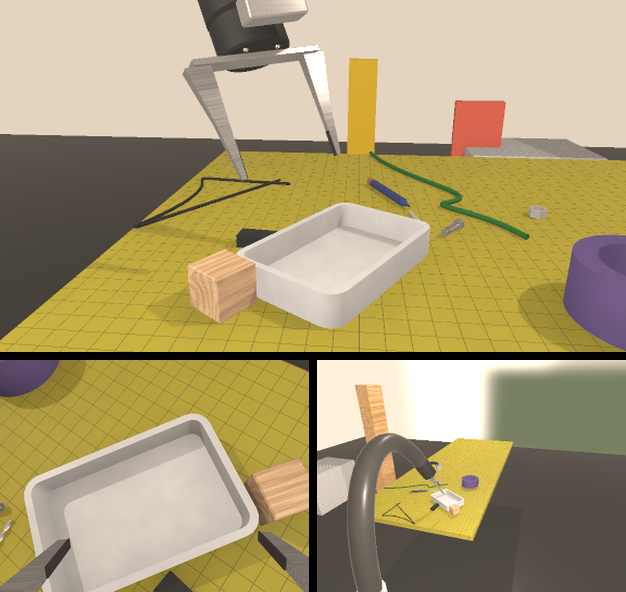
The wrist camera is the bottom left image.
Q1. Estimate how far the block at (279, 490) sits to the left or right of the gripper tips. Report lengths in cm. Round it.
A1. right 9 cm

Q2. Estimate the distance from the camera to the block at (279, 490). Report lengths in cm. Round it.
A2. 18 cm

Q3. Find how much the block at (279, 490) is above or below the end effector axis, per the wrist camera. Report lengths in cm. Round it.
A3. up 1 cm

